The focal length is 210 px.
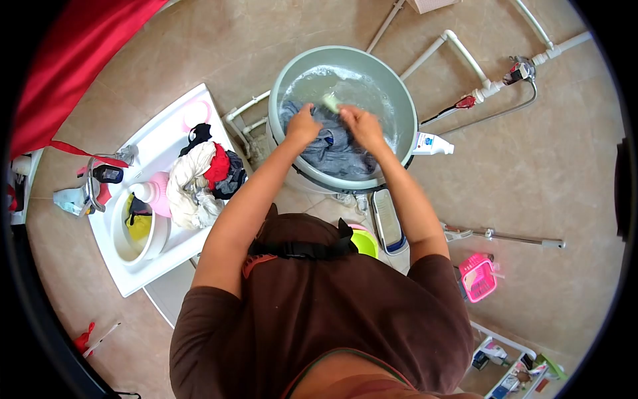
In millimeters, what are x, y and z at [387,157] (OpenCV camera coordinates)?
(139, -64, 400)

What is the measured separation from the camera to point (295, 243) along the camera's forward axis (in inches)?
14.71

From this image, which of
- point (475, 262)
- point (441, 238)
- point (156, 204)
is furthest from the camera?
point (475, 262)

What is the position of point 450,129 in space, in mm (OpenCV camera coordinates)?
(607, -275, 775)

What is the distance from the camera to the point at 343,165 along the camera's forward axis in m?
0.544

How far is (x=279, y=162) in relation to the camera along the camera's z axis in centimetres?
37.0

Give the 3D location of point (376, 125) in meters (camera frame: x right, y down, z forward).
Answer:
(0.126, -0.140, 0.425)

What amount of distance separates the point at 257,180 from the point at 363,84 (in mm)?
454

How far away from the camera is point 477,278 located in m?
0.871

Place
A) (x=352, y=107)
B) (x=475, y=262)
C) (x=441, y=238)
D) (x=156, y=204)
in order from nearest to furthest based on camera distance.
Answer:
1. (x=441, y=238)
2. (x=352, y=107)
3. (x=156, y=204)
4. (x=475, y=262)

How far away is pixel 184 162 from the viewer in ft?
1.576

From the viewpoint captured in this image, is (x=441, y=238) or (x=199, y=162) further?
(x=199, y=162)

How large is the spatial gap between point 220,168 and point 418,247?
1.813ft

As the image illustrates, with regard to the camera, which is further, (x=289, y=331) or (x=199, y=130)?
(x=199, y=130)

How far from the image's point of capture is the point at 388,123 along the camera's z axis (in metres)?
0.590

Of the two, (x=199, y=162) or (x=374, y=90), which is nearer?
(x=199, y=162)

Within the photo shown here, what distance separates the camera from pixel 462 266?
88.9cm

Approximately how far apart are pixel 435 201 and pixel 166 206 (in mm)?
1382

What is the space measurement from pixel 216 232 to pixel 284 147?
0.653 ft

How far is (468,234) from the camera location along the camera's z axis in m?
0.888

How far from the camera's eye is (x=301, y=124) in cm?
40.6

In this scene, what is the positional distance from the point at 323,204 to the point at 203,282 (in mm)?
1226

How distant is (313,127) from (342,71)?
30.3 centimetres
